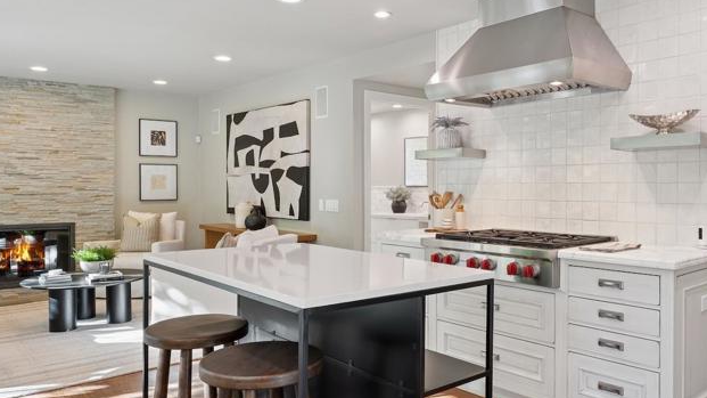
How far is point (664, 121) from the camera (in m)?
2.68
